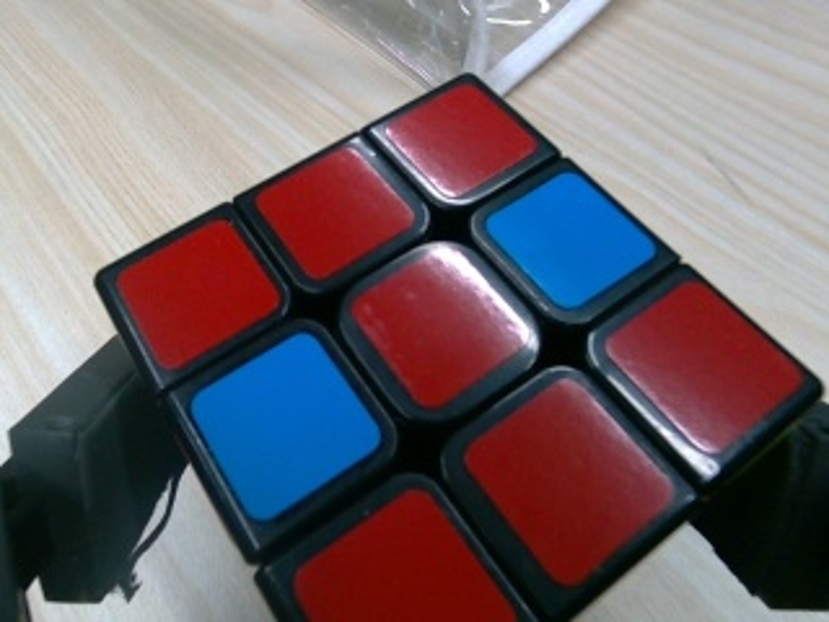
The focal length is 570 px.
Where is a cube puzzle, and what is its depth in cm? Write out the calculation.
Pixel: (465, 387)
Endpoints: (219, 508), (673, 253)
Size in the image = sqrt((673 - 219)^2 + (508 - 253)^2) = 521 px
True size: about 5.9 cm
Depth = focal length * true size / size in the image = 570 * 5.9 / 521 = 6.5 cm
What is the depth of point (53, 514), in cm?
6.4
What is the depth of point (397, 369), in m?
0.062
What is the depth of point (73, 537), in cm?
6.5
